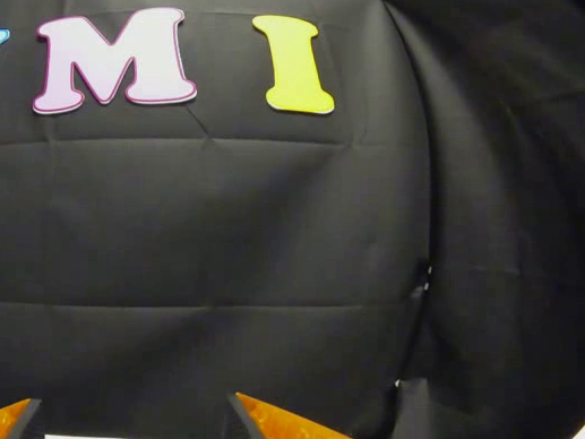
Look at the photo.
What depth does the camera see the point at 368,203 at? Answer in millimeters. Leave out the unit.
864
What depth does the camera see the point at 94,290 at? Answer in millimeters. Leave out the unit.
644
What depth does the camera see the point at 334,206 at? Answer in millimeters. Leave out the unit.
834
